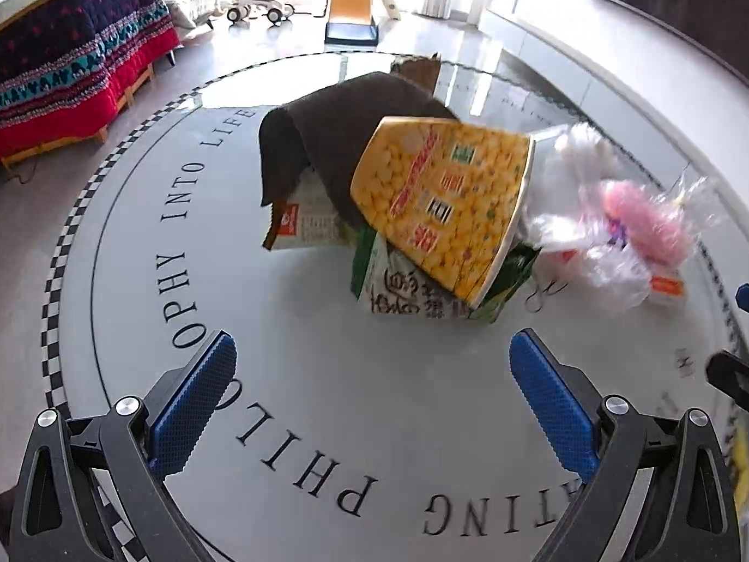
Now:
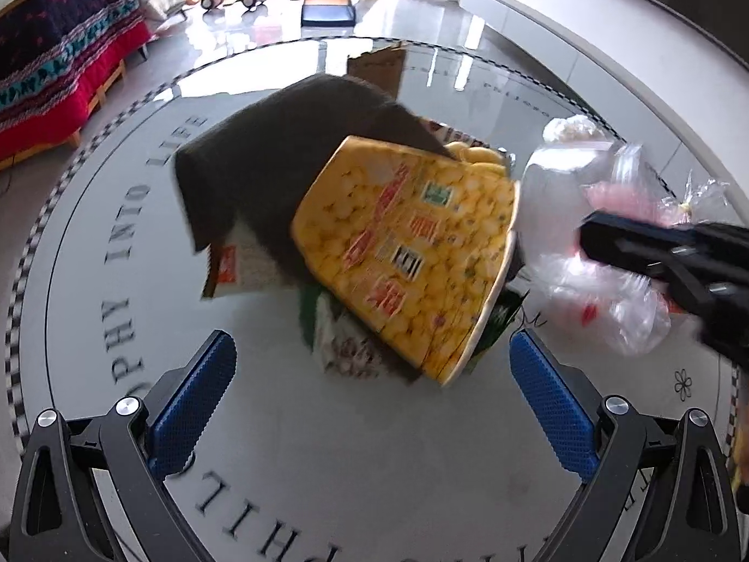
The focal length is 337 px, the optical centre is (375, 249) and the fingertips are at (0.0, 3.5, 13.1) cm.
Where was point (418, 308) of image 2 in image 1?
[450, 245]
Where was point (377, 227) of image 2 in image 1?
[414, 185]
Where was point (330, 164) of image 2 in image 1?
[373, 140]
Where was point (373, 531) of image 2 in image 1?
[407, 464]
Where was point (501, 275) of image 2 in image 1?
[516, 214]
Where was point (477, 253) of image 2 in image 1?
[497, 199]
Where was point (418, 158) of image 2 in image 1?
[445, 126]
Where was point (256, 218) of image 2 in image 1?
[325, 172]
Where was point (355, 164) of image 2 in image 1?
[391, 139]
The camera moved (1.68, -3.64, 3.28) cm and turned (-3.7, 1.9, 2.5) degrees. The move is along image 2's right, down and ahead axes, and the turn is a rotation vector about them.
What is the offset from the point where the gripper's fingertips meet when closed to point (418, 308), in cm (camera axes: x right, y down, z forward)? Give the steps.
In image 1: (450, 245)
Lens distortion: small
With the camera's turn undone = (450, 245) rotated by (3.7, -1.9, -2.5) degrees = (438, 220)
Shift in y = 220 - 308 = -88 px
Pixels from centre = 220 - 249 = -29 px
Depth = (focal length * move down - pixels from centre * move ahead) / shift = (337 * (-3.64) - (-29) * 3.28) / (-88) = (-1226.68 - (-95.12)) / (-88) = -1131.56 / (-88) = 12.9 cm
Right of the camera = (x - centre x) * depth / focal length = (418 - 375) * 12.9 / 337 = 1.6 cm
Down from the camera = (y - centre y) * depth / focal length = (308 - 249) * 12.9 / 337 = 2.3 cm
From the fingertips = (right, down, depth) - fingertips = (1.6, 2.3, 12.9) - (0.0, 3.5, 13.1) = (1.6, -1.2, -0.2) cm
Between the fingers? maybe
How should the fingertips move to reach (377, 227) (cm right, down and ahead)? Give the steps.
In image 1: (414, 185)
Lens distortion: small
With the camera's turn undone = (414, 185) rotated by (3.7, -1.9, -2.5) degrees = (400, 161)
Shift in y = 161 - 227 = -66 px
Pixels from centre = 161 - 249 = -88 px
Depth = (focal length * move down - pixels from centre * move ahead) / shift = (337 * (-3.64) - (-88) * 3.28) / (-66) = (-1226.68 - (-288.64)) / (-66) = -938.04 / (-66) = 14.2 cm
Right of the camera = (x - centre x) * depth / focal length = (377 - 375) * 14.2 / 337 = 0.1 cm
Down from the camera = (y - centre y) * depth / focal length = (227 - 249) * 14.2 / 337 = -0.9 cm
From the fingertips = (right, down, depth) - fingertips = (0.1, -0.9, 14.2) - (0.0, 3.5, 13.1) = (0.1, -4.4, 1.1) cm
Between the fingers? no
